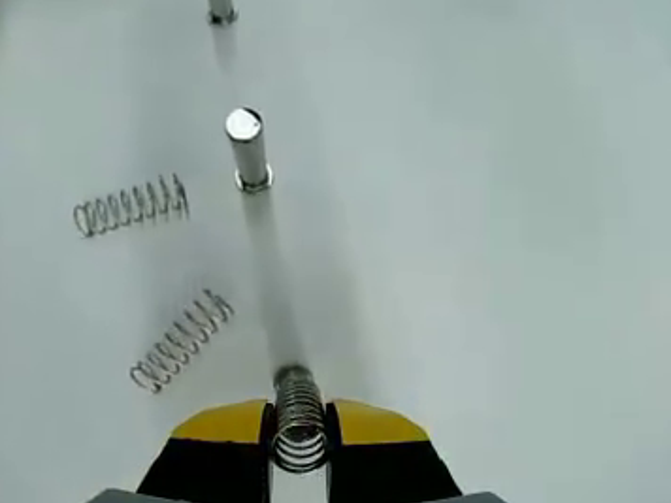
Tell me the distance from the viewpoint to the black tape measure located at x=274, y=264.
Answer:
no black tape measure in view
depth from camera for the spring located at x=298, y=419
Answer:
4.4 inches
